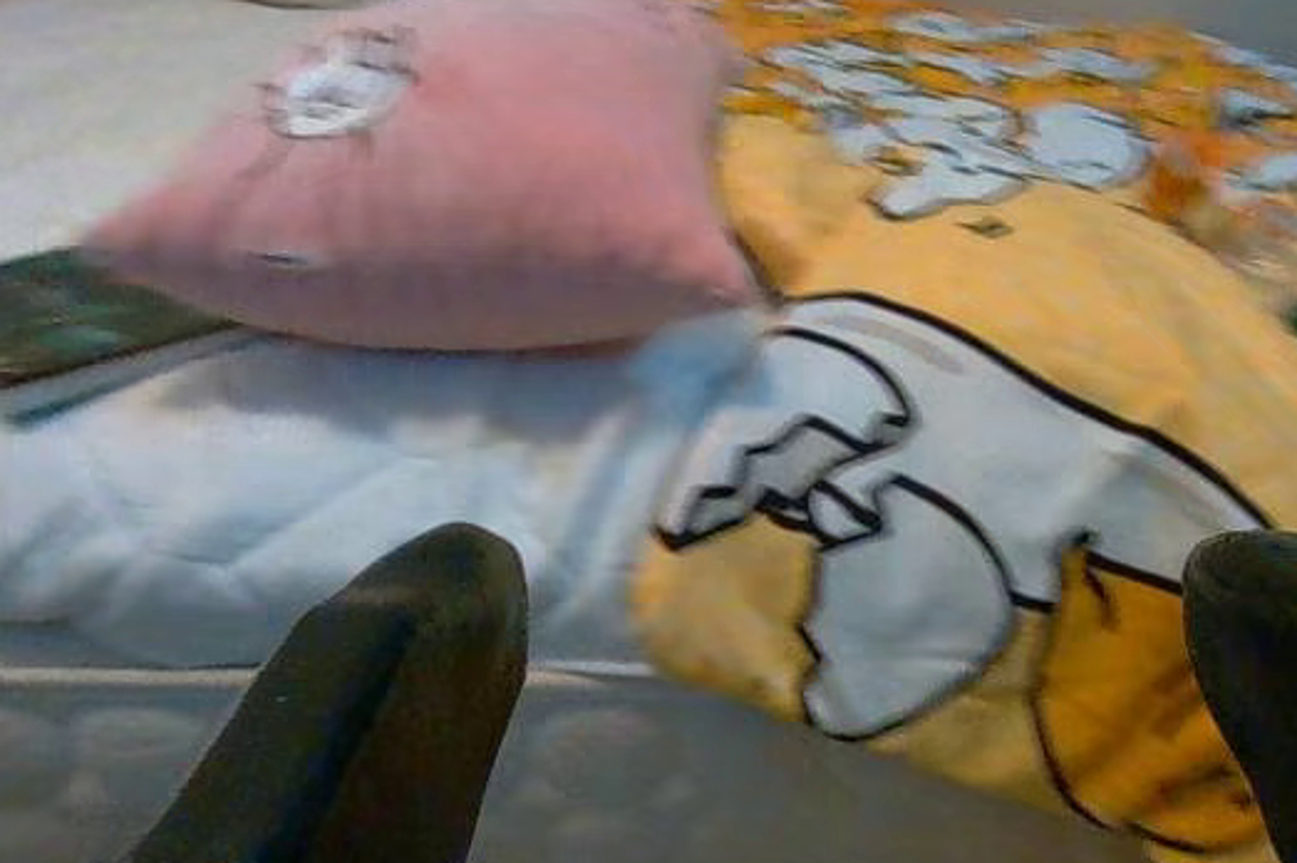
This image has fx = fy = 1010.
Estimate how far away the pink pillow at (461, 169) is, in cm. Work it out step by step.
Actual size ~ 24.9 cm
Opposite edges: (134, 201), (711, 146)
Size in pixels = sqrt((711 - 134)**2 + (201 - 146)**2) = 580 px
Distance from the camera = focal length * actual size / size in pixels = 1010 * 24.9 / 580 = 43.4 cm
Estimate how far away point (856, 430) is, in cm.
44.5
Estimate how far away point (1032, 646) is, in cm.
43.5
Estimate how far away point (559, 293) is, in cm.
42.4
